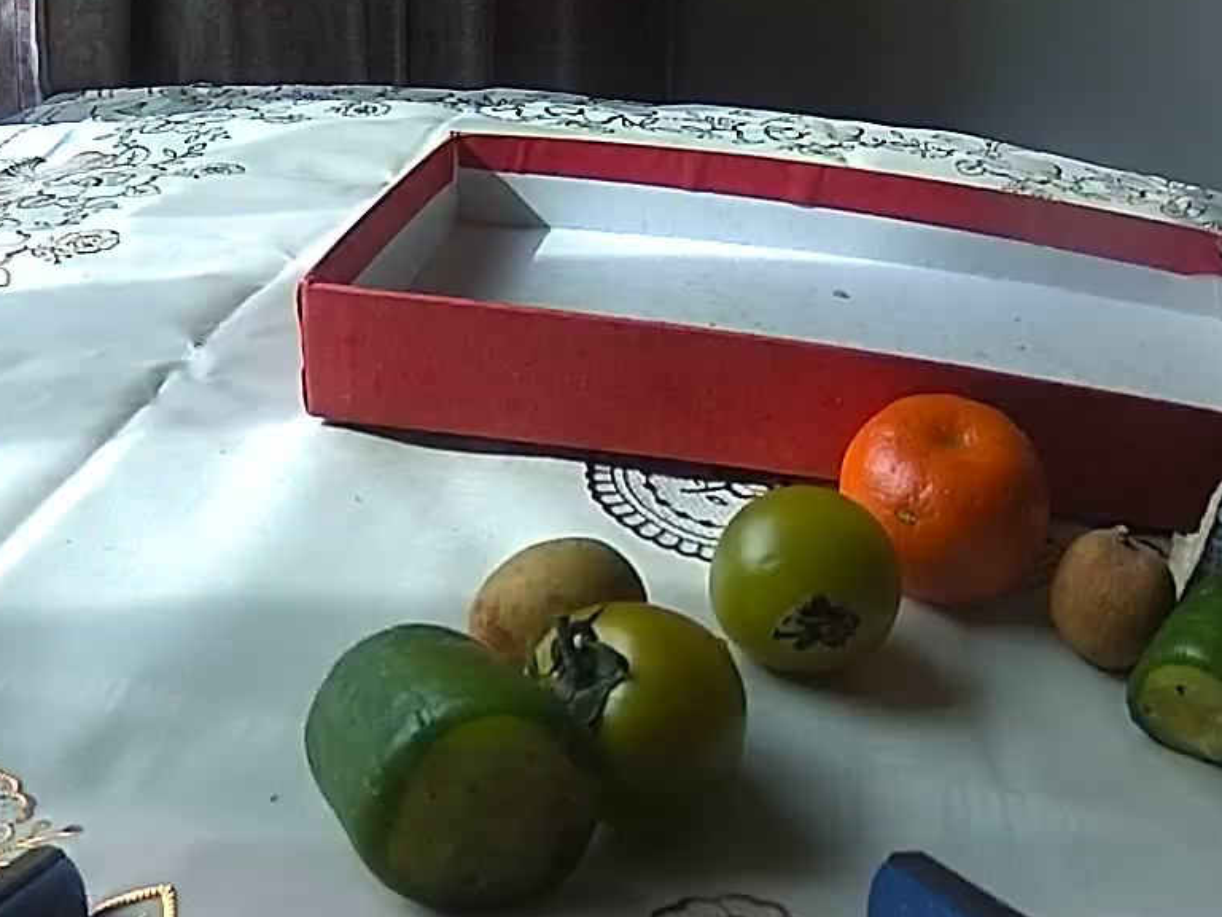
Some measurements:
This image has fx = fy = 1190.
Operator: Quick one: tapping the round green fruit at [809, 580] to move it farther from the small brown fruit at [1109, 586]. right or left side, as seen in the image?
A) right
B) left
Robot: A
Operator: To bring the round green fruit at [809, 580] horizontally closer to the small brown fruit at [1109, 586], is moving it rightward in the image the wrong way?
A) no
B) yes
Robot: A
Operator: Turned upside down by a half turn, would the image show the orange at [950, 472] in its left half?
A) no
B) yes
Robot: B
